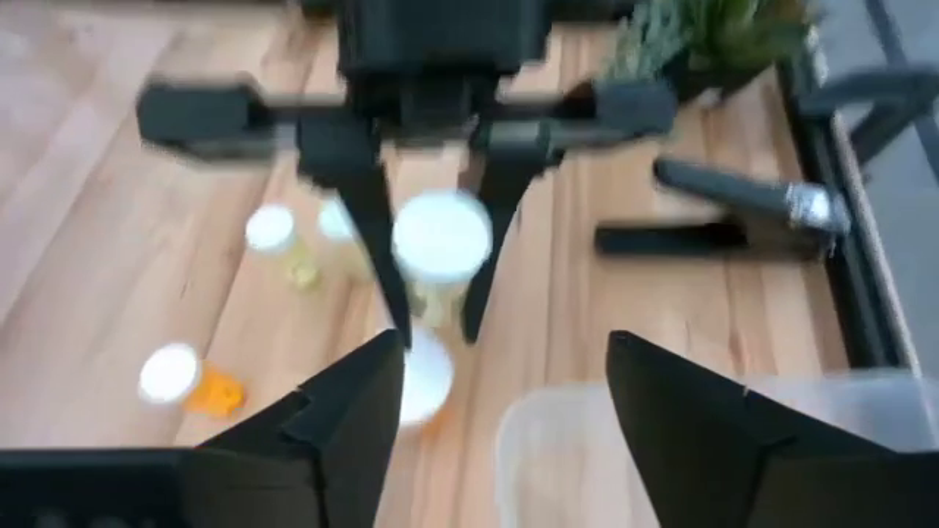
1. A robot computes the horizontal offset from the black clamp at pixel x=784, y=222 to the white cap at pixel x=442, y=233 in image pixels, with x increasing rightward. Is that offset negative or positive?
negative
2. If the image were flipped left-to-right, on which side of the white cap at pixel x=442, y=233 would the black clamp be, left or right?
left
